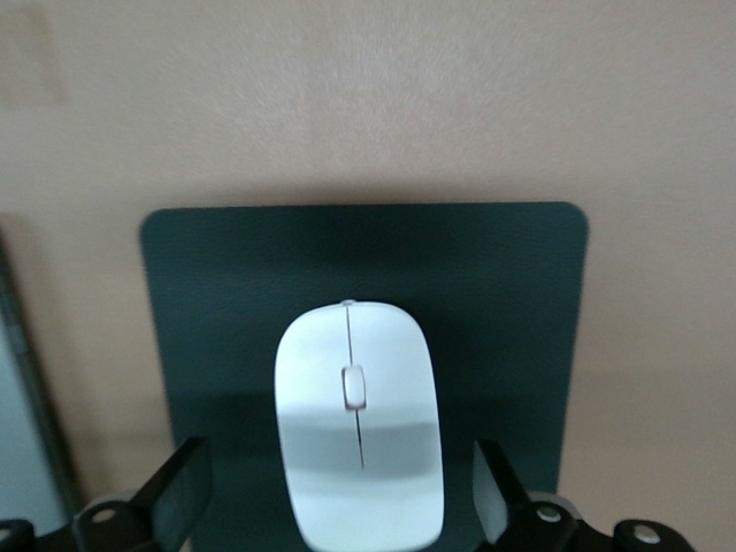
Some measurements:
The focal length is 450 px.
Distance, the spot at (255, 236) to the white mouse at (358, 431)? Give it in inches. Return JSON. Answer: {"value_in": 3}
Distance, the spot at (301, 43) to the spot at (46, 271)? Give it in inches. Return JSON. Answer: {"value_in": 5}
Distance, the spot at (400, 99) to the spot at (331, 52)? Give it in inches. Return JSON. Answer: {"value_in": 1}
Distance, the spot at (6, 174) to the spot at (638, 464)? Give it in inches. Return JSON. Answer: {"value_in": 11}
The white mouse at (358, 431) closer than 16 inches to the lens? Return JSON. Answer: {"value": true}
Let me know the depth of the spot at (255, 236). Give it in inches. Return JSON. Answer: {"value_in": 6}
